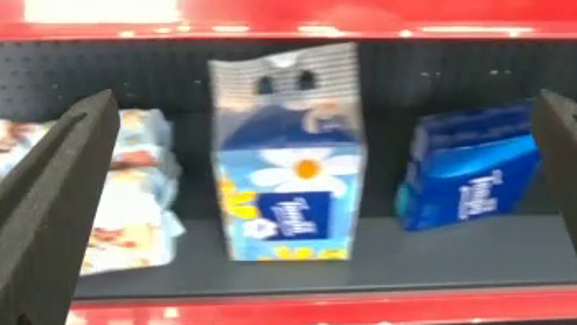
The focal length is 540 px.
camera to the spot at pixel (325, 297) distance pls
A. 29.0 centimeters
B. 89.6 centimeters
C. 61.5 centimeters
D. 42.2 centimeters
C.
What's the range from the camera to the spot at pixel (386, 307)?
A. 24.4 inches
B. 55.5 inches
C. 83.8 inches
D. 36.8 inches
A.
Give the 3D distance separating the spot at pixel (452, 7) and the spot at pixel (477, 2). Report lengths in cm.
1.4 centimeters
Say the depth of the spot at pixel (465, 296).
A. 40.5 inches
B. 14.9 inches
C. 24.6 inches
C.
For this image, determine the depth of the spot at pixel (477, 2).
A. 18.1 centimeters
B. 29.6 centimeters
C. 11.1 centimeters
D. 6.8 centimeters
B.
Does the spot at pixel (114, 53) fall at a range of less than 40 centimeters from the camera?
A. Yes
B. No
B.
